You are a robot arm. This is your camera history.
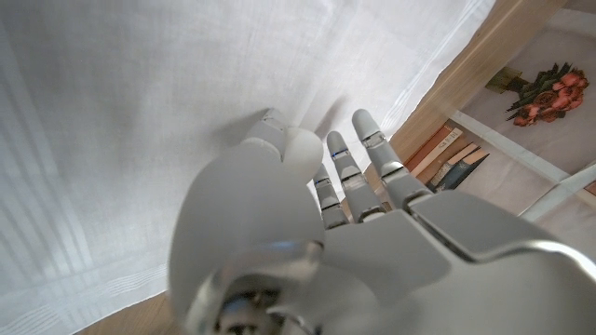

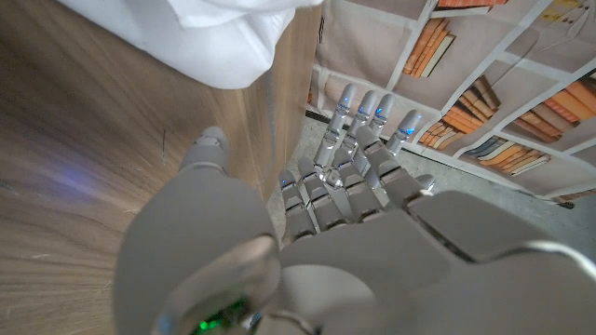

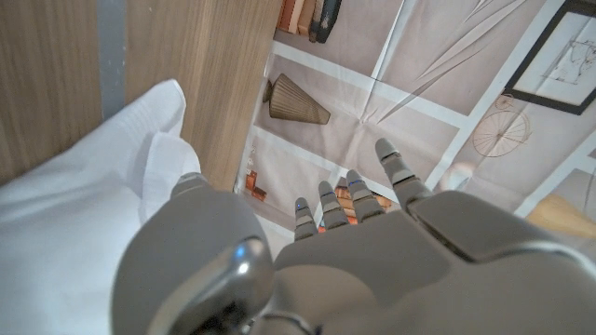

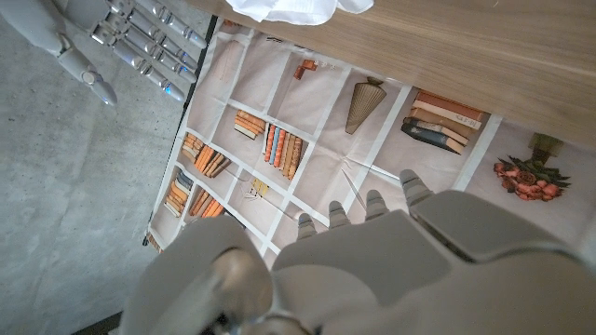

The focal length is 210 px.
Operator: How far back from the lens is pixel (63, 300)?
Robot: 922 millimetres
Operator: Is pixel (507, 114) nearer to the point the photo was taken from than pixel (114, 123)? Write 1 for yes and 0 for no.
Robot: 1
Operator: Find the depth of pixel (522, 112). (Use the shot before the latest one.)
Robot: 291 millimetres
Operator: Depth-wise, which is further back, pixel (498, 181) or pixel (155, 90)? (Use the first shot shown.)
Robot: pixel (498, 181)
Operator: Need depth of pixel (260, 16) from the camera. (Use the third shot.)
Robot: 305 millimetres
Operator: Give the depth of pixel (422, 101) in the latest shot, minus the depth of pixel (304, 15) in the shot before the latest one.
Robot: 109 millimetres
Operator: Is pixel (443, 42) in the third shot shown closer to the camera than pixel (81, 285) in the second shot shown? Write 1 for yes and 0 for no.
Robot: 0
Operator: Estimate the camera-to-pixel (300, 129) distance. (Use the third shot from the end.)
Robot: 845 millimetres
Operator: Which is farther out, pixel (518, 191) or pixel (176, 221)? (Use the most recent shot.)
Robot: pixel (176, 221)
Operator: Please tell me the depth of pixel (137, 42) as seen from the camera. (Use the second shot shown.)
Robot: 137 millimetres
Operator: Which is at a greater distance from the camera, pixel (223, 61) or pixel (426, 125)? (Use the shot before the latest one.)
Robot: pixel (426, 125)
